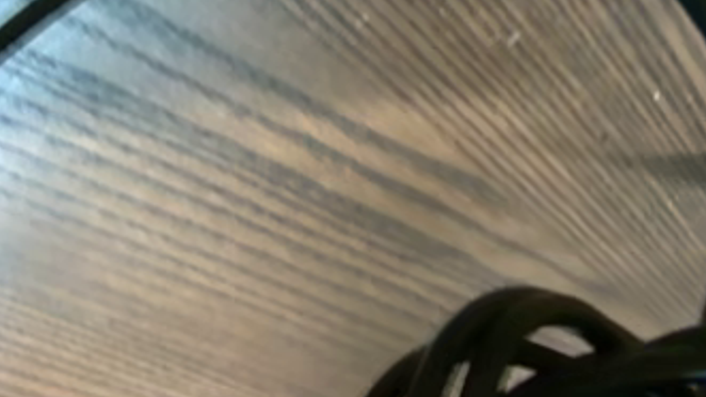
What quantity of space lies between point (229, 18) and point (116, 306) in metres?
0.106

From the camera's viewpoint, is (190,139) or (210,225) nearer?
(190,139)

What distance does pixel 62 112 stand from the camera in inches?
6.19

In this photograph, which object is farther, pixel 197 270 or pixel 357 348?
pixel 357 348

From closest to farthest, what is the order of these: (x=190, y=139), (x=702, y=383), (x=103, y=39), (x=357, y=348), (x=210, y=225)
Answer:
1. (x=702, y=383)
2. (x=103, y=39)
3. (x=190, y=139)
4. (x=210, y=225)
5. (x=357, y=348)

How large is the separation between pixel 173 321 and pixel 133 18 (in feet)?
0.352

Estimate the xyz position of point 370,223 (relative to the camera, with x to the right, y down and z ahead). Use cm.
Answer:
(0.5, 0.7, 19.3)

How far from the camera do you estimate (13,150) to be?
0.537 feet

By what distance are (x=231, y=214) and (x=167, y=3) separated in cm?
6.3

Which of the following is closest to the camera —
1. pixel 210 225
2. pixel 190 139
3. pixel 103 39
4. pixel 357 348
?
pixel 103 39

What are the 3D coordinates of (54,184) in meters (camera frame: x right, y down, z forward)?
(-0.073, -0.003, 0.173)

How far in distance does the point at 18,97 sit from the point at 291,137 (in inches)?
2.37

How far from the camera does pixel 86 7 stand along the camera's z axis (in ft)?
0.457

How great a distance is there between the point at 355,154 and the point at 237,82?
35mm

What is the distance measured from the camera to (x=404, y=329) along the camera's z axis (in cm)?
23.4

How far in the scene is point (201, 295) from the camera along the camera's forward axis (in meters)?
0.210

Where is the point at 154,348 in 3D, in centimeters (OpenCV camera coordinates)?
(-6.5, 5.0, 22.9)

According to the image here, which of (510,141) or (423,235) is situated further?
(423,235)

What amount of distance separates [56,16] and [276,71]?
0.045 meters

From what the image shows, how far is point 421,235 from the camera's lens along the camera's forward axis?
0.651 feet

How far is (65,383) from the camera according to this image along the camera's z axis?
240mm

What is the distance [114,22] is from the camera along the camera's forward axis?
0.466 feet

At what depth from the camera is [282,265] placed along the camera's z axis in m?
0.203
